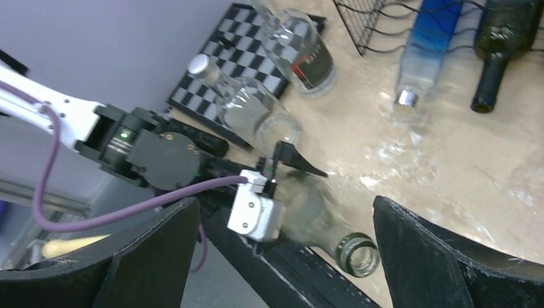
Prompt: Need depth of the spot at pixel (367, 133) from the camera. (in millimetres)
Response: Roughly 551 millimetres.

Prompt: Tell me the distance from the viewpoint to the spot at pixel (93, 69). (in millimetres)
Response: 743 millimetres or so.

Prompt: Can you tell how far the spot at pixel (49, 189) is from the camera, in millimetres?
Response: Roughly 795 millimetres from the viewpoint.

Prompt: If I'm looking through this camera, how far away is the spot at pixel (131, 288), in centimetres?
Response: Roughly 8.7 centimetres.

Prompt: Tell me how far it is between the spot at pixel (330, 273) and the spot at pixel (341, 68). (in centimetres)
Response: Best guess: 37.8 centimetres.

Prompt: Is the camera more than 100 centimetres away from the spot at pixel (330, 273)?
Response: no

